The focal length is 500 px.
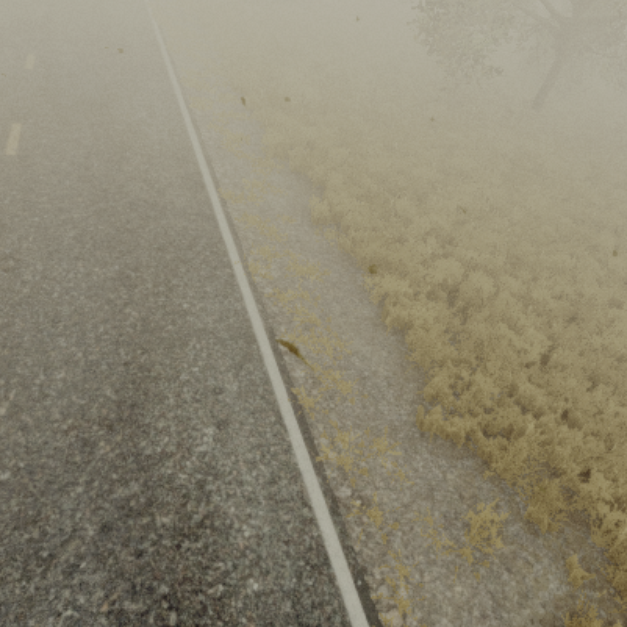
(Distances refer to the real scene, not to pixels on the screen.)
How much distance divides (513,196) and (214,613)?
508 inches

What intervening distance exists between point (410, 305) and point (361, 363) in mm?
1649

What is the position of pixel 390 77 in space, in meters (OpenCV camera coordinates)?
(3.22, -9.65, 20.24)

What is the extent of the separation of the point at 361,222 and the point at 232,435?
581 centimetres

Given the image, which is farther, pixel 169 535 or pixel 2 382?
pixel 2 382

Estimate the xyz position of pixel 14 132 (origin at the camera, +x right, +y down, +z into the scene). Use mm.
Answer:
(-6142, -3785, 11211)

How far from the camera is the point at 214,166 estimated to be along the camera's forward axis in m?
12.1

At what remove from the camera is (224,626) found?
4755mm

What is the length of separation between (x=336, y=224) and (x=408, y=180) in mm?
3466

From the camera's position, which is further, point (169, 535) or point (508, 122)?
point (508, 122)

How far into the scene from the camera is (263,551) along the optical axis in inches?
210

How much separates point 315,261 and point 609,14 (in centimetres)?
1913

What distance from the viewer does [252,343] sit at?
303 inches

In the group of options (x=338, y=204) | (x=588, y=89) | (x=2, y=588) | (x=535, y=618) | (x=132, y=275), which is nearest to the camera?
(x=2, y=588)

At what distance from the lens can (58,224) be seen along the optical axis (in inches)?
355

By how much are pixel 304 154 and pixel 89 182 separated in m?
5.13

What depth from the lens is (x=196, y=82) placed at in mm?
16178

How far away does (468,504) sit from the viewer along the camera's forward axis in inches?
247

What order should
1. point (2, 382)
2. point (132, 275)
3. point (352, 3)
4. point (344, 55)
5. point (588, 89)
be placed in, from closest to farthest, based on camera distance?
point (2, 382) < point (132, 275) < point (344, 55) < point (588, 89) < point (352, 3)

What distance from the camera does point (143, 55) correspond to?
660 inches

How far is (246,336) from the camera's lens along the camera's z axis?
7.77m

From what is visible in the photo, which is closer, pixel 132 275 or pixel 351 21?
pixel 132 275

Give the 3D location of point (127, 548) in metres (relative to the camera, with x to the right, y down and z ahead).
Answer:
(-1.80, 2.31, 5.16)
